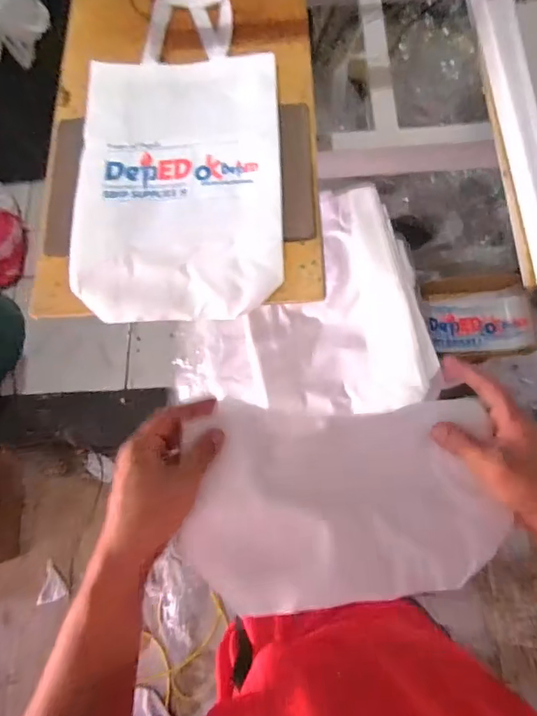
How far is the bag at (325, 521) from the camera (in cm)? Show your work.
Edge pixels: (179, 532), (512, 530)
True size ≈ 28.5 cm
Size in the image = √((512 - 179)² + (532 - 530)²) = 333 px
Focal length ≈ 450 px
Depth = focal length × true size / size in the image = 450 × 28.5 / 333 = 38.5 cm
